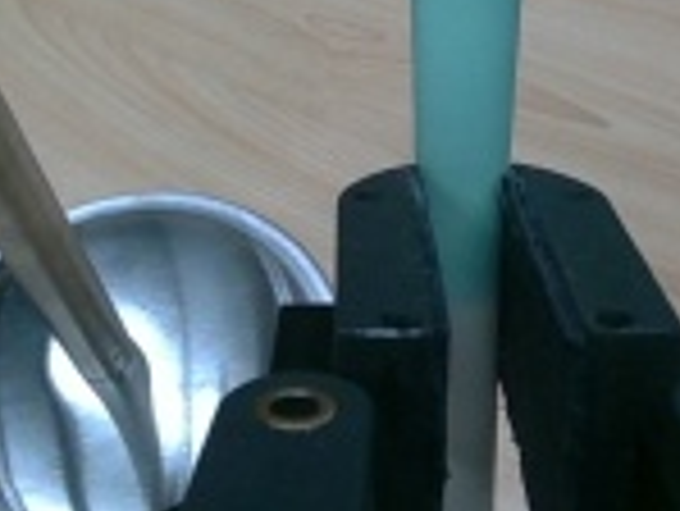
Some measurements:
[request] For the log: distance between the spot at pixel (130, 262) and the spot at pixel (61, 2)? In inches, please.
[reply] roughly 6.1in
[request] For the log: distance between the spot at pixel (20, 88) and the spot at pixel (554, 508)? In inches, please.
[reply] roughly 14.6in
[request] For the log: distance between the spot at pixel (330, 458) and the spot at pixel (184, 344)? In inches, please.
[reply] roughly 10.5in
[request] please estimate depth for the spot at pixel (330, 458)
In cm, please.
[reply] roughly 6.6cm
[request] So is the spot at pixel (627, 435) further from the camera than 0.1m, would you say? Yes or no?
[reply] no
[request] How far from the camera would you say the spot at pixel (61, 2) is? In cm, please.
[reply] roughly 43.6cm
